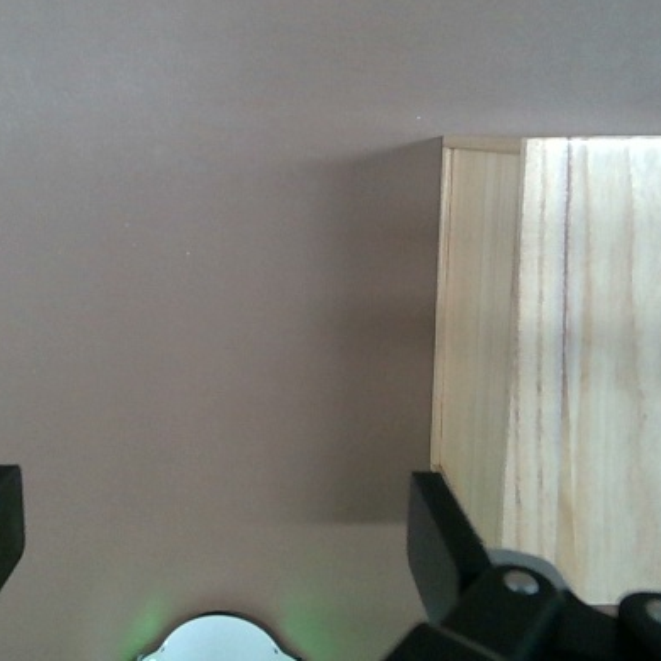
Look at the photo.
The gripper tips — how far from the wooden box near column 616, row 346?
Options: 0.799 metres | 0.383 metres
0.383 metres
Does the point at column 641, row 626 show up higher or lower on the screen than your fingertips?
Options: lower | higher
lower
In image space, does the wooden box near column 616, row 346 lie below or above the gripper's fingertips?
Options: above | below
above
